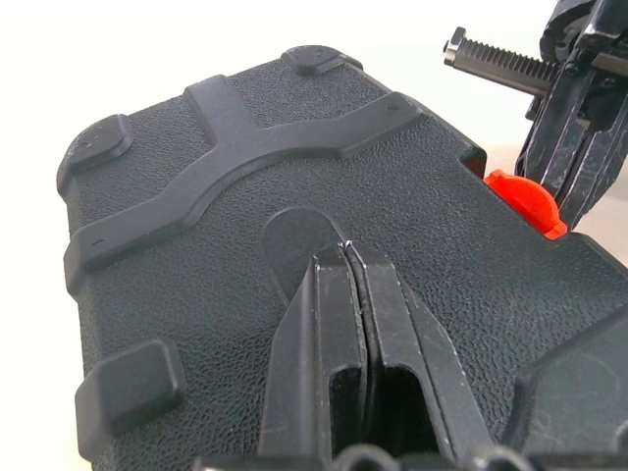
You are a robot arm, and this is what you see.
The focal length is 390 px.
> Judge whether the point at (366, 127) lies more than 310 millimetres away from the camera.
no
> what is distance of the point at (603, 420) to the camera
Answer in millimetres.
around 64 millimetres
> Tell me the distance from the viewpoint to the point at (562, 156). Answer in millimetres.
around 127 millimetres
> Can you see whether the point at (269, 108) or the point at (494, 334) is farther from the camera?
the point at (269, 108)
> Estimate how far the point at (562, 156) lies from the point at (339, 150) in the physical scene. Answer in millimetres.
around 74 millimetres
> Give the depth of the point at (190, 202) relative to the camera. Answer in millimetres.
around 119 millimetres
